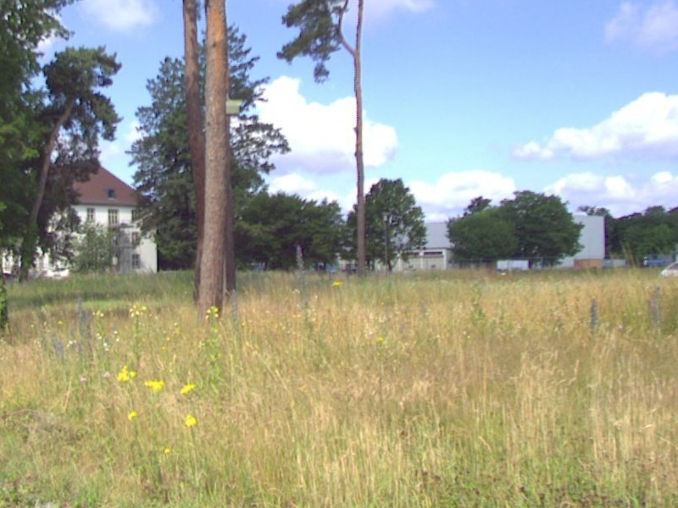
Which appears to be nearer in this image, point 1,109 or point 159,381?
point 159,381

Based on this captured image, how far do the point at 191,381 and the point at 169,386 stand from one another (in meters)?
0.24

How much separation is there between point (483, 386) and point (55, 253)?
60.6 m

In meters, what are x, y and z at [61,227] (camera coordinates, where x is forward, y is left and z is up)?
(62.19, 21.17, 2.02)

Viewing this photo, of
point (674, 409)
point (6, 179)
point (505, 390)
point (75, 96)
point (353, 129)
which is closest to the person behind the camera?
point (674, 409)

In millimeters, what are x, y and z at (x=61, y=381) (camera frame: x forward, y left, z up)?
(6991, 2381, -1075)

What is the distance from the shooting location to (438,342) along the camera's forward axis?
8195 millimetres

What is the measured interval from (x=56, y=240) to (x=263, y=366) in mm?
59316

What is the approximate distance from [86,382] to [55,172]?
61226mm

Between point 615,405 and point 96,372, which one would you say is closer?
point 615,405

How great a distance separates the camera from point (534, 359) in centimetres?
708

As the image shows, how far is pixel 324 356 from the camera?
26.9ft

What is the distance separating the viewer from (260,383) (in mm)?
7198

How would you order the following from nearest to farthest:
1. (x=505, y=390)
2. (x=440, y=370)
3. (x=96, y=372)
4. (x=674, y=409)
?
(x=674, y=409)
(x=505, y=390)
(x=440, y=370)
(x=96, y=372)

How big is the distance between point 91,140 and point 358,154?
24186mm

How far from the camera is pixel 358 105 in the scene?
5096 cm

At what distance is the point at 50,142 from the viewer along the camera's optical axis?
199 feet

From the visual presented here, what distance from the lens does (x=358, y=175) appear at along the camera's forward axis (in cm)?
5088

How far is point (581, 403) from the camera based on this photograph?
5.68 metres

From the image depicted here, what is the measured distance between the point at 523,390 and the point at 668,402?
3.18ft

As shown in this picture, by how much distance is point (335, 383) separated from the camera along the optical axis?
20.8 ft

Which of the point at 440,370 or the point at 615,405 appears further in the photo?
the point at 440,370

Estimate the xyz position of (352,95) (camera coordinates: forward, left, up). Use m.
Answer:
(51.08, -0.63, 9.06)
